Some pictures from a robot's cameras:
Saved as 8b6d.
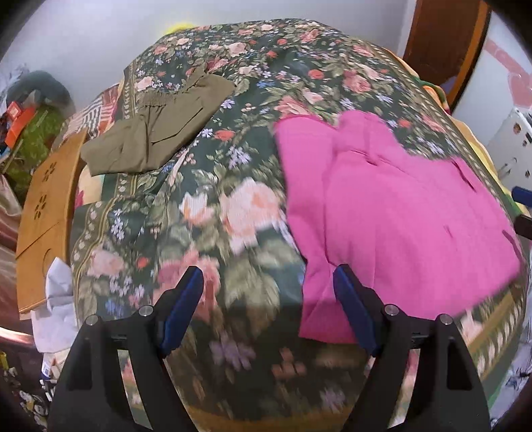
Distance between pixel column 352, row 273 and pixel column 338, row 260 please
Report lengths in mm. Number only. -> 16
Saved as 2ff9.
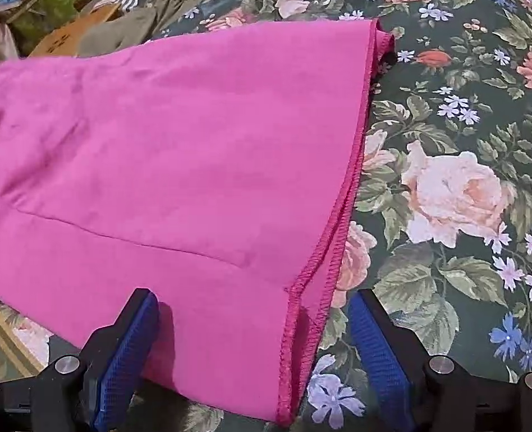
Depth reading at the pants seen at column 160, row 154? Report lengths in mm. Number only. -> 162
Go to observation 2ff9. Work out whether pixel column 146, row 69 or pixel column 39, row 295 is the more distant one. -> pixel column 146, row 69
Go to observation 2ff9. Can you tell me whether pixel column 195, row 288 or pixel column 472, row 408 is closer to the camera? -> pixel column 472, row 408
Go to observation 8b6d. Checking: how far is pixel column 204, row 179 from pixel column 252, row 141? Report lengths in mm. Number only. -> 62
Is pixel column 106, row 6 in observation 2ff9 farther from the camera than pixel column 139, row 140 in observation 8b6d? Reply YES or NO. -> YES.
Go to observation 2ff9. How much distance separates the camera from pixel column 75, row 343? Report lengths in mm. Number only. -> 108
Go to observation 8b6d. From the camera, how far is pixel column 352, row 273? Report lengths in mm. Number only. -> 96
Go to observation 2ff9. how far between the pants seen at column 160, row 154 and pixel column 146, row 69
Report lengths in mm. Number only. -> 86
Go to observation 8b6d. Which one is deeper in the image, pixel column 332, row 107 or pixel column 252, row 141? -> pixel column 332, row 107
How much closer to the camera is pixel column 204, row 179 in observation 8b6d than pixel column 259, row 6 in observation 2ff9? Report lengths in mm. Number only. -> 77
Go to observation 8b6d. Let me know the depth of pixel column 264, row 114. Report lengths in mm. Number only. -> 219
